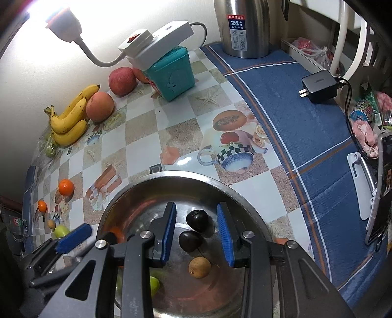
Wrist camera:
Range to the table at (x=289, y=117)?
0.20 meters
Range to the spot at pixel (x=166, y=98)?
0.26 meters
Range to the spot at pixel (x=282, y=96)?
0.21 meters
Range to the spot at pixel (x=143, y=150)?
0.23 meters
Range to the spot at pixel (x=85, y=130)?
0.32 meters
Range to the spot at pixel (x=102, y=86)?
0.33 meters
